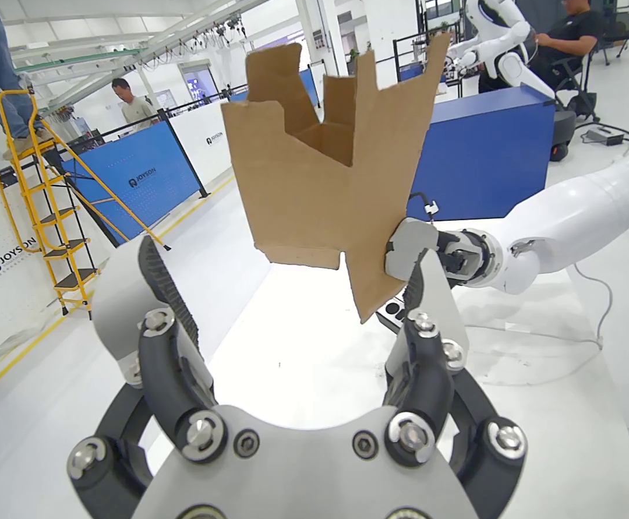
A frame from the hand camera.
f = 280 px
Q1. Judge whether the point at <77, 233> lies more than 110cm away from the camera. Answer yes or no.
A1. yes

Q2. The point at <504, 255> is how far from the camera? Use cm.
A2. 34cm

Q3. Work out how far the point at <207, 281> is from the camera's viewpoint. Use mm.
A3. 2032mm

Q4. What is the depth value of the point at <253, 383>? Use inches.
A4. 18in

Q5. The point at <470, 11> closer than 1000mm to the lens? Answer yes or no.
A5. no

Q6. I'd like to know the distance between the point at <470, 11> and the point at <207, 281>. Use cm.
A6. 263cm

